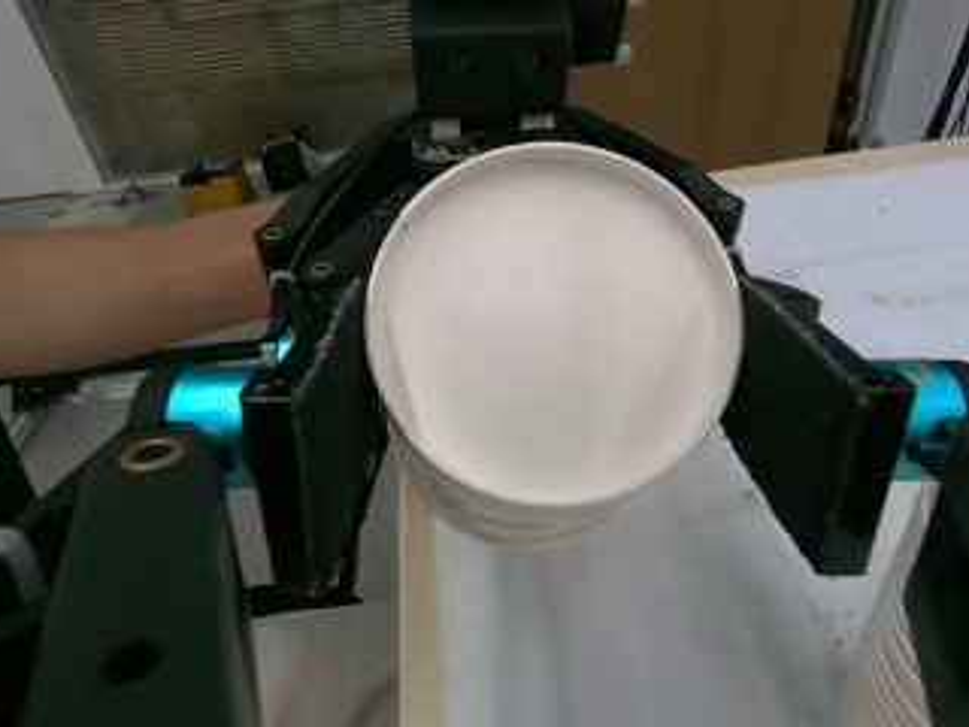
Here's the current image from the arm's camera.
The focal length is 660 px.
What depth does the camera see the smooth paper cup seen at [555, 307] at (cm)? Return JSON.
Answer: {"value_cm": 10}
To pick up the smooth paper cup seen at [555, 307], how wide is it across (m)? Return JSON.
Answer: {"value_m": 0.05}
